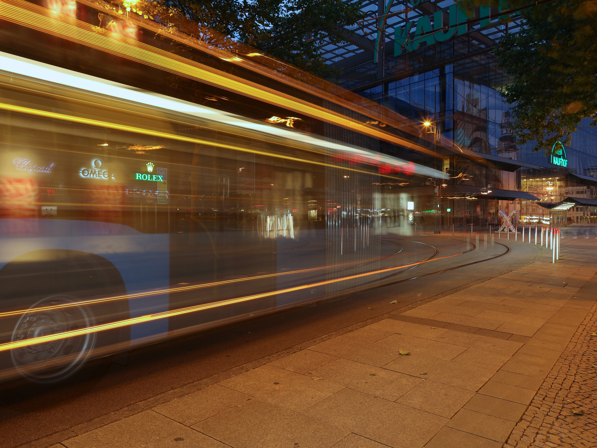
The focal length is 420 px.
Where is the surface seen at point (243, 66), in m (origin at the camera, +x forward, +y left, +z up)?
(4.62, 0.61, 1.75)

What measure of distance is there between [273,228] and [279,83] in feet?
5.80

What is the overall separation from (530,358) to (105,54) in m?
5.35

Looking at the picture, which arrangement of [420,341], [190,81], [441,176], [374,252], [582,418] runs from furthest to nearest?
1. [441,176]
2. [374,252]
3. [420,341]
4. [190,81]
5. [582,418]

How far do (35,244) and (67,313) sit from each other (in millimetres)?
669

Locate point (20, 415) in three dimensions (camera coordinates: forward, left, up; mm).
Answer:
(3330, 2261, -1557)

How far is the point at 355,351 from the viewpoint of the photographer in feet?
16.1

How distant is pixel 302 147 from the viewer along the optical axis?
5.48m

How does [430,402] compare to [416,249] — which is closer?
[430,402]

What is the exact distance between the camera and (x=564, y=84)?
10.2 meters

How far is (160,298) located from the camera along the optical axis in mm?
4356

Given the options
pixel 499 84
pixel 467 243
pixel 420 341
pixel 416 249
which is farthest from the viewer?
pixel 499 84

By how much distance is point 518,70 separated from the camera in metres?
12.9

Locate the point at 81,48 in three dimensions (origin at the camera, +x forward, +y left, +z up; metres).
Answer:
(3.38, 1.78, 1.44)

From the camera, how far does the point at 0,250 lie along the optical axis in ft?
10.8

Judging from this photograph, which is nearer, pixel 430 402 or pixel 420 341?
pixel 430 402

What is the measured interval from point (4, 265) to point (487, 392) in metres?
4.39

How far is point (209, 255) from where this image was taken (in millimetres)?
4743

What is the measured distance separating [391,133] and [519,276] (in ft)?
20.1

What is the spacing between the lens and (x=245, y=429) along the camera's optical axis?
10.3 ft

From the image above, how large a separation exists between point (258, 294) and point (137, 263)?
4.79 feet

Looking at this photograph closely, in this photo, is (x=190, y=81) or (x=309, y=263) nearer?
(x=190, y=81)

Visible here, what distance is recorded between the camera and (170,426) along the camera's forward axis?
3.16 meters
